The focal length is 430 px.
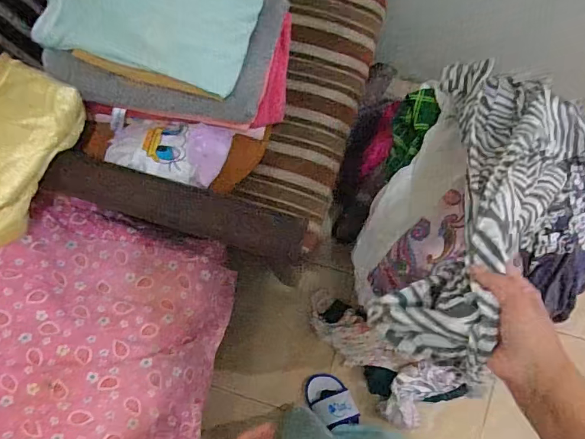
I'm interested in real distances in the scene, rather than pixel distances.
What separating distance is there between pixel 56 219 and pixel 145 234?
0.154 m

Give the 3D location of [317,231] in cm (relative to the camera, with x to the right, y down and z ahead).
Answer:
(4.7, 2.8, 85.7)

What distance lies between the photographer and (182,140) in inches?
28.18

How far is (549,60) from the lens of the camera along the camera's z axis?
1.141 metres

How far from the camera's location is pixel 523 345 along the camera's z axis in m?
0.375

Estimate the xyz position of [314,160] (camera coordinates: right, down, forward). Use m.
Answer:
(0.036, -0.105, 0.822)

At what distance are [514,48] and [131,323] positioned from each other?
1148mm

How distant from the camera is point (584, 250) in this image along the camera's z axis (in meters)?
0.673

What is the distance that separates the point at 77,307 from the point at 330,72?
630mm

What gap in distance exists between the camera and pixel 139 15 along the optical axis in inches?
23.95

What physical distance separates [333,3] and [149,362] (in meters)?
0.709

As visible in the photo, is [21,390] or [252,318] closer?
[21,390]

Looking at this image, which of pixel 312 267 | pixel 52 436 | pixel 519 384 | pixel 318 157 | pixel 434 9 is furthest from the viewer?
pixel 434 9

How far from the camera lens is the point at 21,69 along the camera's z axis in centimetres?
64.3

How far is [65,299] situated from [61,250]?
0.094 metres

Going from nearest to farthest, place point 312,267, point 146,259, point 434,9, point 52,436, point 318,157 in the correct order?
1. point 52,436
2. point 146,259
3. point 318,157
4. point 312,267
5. point 434,9

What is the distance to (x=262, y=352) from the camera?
1.199 meters

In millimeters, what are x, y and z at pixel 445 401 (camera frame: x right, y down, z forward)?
(373, 452, 1038)

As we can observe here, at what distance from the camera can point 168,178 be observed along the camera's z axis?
2.277 ft

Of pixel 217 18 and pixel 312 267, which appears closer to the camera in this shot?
pixel 217 18

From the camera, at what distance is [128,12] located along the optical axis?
61.0 cm

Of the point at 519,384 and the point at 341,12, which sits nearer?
the point at 519,384

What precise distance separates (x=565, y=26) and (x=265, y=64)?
0.800m
